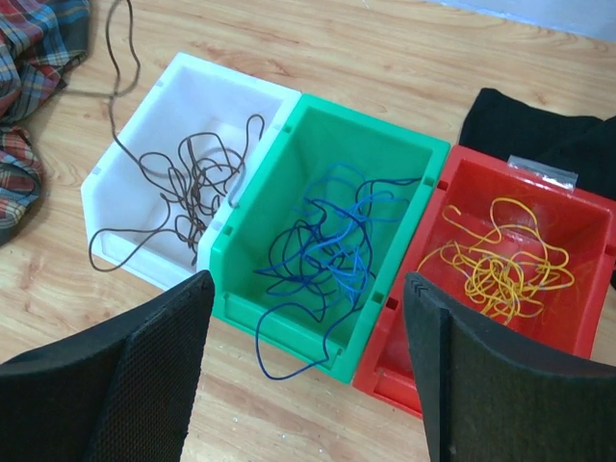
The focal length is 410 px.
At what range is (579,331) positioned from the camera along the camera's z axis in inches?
9.33

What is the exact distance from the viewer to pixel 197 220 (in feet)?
1.238

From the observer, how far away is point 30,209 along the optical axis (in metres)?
0.411

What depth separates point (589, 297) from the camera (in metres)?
0.243

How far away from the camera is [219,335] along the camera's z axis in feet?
1.131

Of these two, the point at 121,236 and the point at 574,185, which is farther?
the point at 121,236

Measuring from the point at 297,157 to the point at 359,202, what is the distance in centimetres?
6.3

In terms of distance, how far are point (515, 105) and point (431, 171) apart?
15.6 cm

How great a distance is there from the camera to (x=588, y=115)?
1.206 ft

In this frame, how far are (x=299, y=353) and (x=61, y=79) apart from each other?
1.319ft

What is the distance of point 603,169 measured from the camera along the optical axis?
10.71 inches

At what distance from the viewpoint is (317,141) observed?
345 millimetres

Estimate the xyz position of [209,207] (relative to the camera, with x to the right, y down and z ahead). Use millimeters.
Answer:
(-90, -22, 383)

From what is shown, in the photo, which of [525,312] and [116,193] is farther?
[116,193]

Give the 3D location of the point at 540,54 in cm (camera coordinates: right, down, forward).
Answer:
(23.1, -17.6, 39.7)

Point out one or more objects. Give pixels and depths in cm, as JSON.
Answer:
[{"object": "wooden table", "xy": [402, 58], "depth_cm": 41.8}, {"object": "green plastic bin", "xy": [373, 135], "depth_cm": 30.7}, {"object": "white plastic bin", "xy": [128, 125], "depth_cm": 33.6}, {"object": "red plastic bin", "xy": [596, 221], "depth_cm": 26.9}]

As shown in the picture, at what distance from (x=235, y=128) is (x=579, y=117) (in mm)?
317

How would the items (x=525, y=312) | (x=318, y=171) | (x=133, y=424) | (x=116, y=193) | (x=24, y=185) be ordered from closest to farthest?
1. (x=133, y=424)
2. (x=525, y=312)
3. (x=116, y=193)
4. (x=318, y=171)
5. (x=24, y=185)
